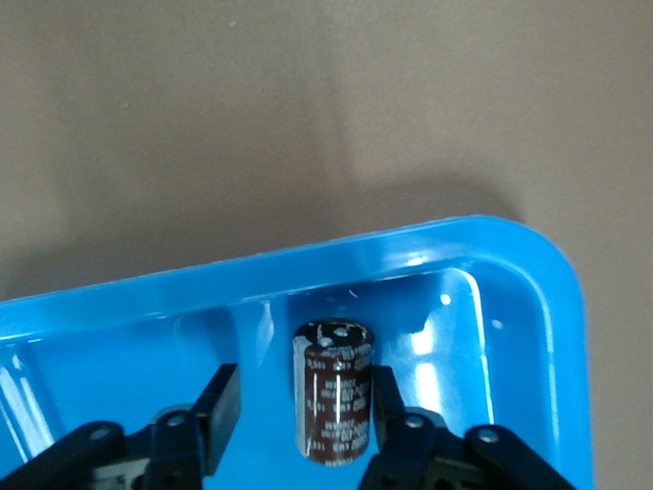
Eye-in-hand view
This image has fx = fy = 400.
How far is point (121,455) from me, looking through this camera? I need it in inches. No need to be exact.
4 in
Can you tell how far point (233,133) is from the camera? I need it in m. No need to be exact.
0.15 m
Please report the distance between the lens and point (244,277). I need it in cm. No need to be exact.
13 cm
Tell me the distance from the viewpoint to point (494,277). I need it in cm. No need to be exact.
14 cm
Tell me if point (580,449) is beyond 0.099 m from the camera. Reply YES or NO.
YES
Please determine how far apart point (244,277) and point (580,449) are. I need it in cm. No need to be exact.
13 cm
